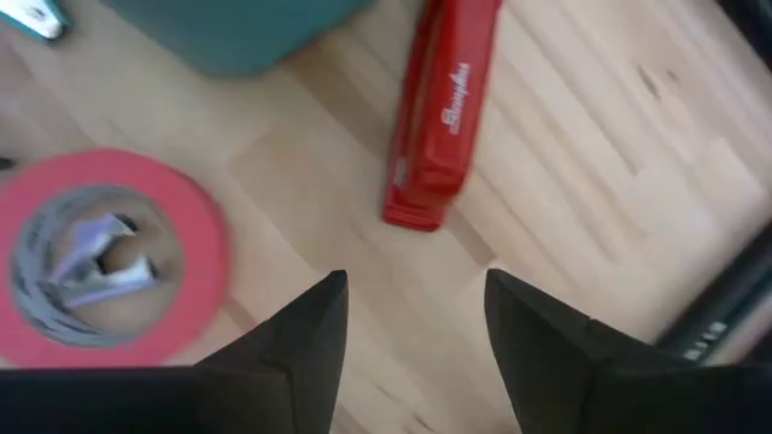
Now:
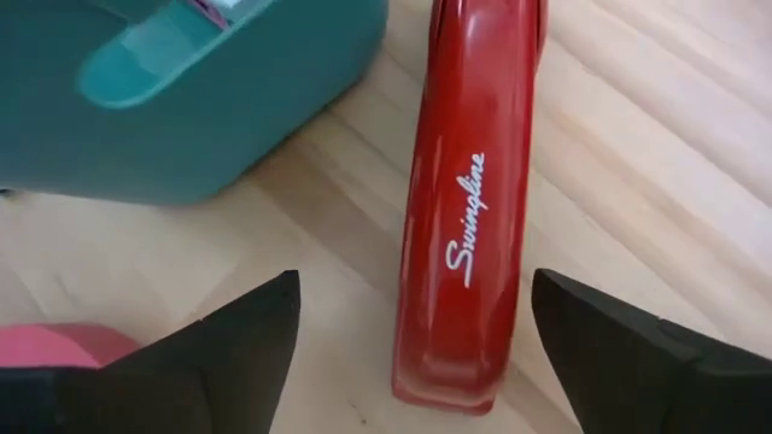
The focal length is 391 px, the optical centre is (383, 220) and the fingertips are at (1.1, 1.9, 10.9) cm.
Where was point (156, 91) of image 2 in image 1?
out of view
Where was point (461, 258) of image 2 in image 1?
[450, 118]
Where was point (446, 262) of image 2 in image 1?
[441, 119]
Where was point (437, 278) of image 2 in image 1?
[435, 127]
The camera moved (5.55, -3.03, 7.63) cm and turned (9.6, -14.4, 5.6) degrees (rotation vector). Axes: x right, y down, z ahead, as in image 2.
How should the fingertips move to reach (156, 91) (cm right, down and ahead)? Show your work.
In image 1: out of view, so can't triangulate
Estimated depth ≈ 10.1 cm
Right of the camera = (x - centre x) × depth / focal length = (156 - 383) × 10.1 / 391 = -5.9 cm
Down from the camera = (y - centre y) × depth / focal length = (91 - 220) × 10.1 / 391 = -3.3 cm
Offset = (right, down, depth) - fingertips = (-5.9, -3.3, 10.1) - (1.1, 1.9, 10.9) = (-7.0, -5.2, -0.8) cm
Between the fingers? no
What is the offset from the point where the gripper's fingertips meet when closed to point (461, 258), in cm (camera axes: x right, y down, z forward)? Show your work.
In image 1: (450, 118)
Lens distortion: small
Without the rotation = (450, 118) rotated by (-9.6, 14.4, -5.6) degrees = (546, 170)
Shift in y = 170 - 258 = -88 px
Pixels from centre = 170 - 220 = -50 px
Depth = (focal length × move down - pixels from centre × move ahead) / shift = (391 × (-3.03) - (-50) × 7.63) / (-88) = (-1184.73 - (-381.5)) / (-88) = -803.23 / (-88) = 9.1 cm
Right of the camera = (x - centre x) × depth / focal length = (461 - 383) × 9.1 / 391 = 1.8 cm
Down from the camera = (y - centre y) × depth / focal length = (258 - 220) × 9.1 / 391 = 0.9 cm
Offset = (right, down, depth) - fingertips = (1.8, 0.9, 9.1) - (1.1, 1.9, 10.9) = (0.7, -1.0, -1.8) cm
Between the fingers? maybe
